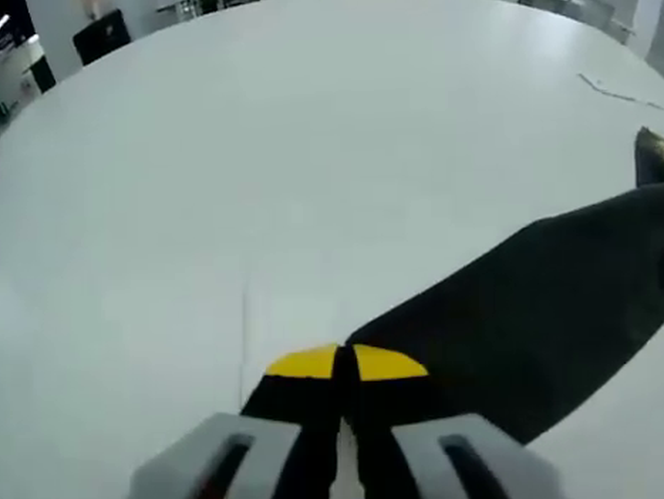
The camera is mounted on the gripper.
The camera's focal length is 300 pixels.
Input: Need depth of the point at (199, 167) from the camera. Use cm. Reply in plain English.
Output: From the viewpoint of this photo, the point at (199, 167) is 21.5 cm away.
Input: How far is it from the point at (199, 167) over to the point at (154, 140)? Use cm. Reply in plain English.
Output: The straight-line distance between the point at (199, 167) and the point at (154, 140) is 9.3 cm.
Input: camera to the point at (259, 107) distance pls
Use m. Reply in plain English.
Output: Relative to the camera, the point at (259, 107) sits at a depth of 0.253 m.
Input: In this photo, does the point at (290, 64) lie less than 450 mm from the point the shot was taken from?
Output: yes
